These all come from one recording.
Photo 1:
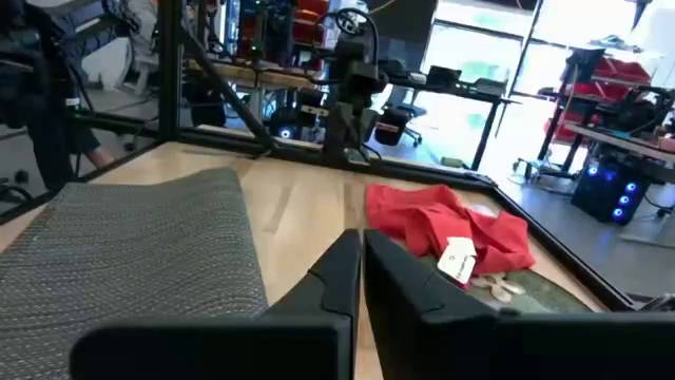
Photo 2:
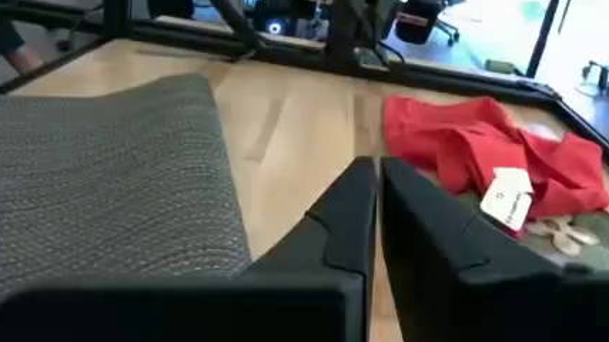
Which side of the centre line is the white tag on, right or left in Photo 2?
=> Right.
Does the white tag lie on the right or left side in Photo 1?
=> Right.
